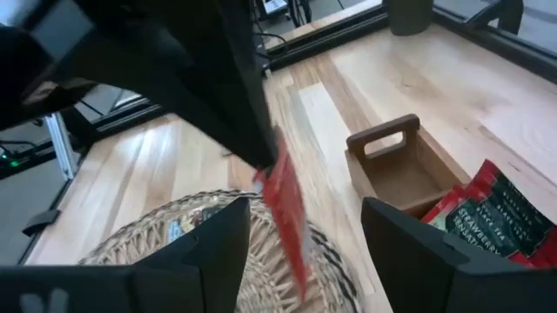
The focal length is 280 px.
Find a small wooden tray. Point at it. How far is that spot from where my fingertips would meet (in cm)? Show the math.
Where the fingertips would meet: pixel (306, 206), depth: about 10.9 cm
Small wooden tray: pixel (406, 174), depth: about 28.8 cm
Forward = object depth - fingertip depth = 28.8 - 10.9 = 17.9 cm
Right of the fingertips: about 11.9 cm
Down from the fingertips: about -0.2 cm
Straight-line distance = sqrt(forward^2 + right^2 + down^2) = sqrt(17.9^2 + 11.9^2 + (-0.2)^2) = 21.5 cm
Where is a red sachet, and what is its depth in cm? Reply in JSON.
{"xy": [281, 191], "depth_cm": 11.0}
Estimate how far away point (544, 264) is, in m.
0.152
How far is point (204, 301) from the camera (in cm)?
6.1
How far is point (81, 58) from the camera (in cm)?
8.6
